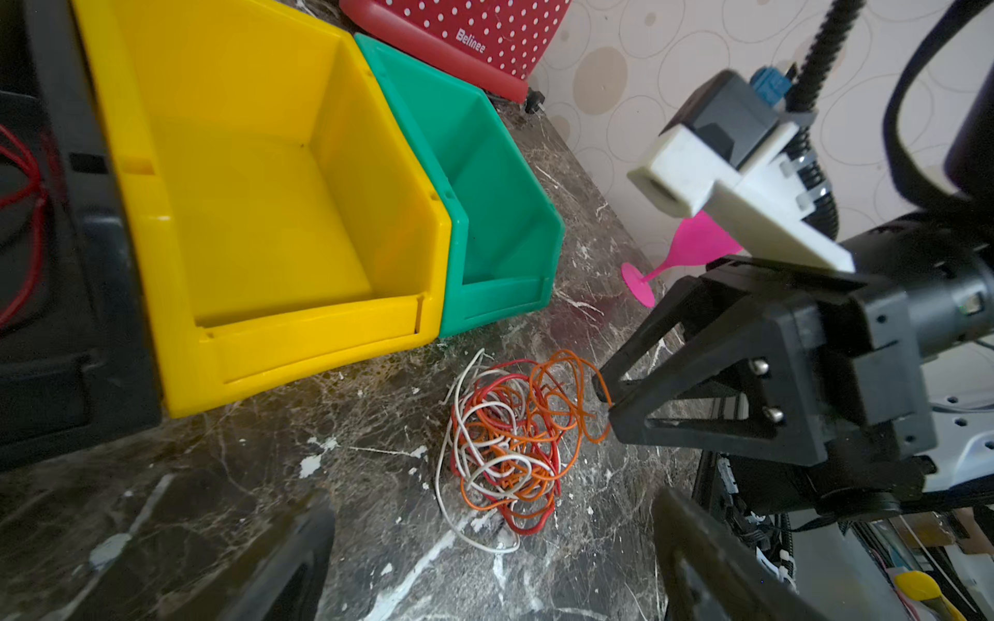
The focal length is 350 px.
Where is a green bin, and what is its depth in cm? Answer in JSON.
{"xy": [505, 247], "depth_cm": 30.6}
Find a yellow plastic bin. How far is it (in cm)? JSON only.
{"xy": [291, 225], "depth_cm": 21.3}
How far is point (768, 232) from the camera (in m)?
0.14
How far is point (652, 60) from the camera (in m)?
0.61
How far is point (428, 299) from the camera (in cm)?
19.0
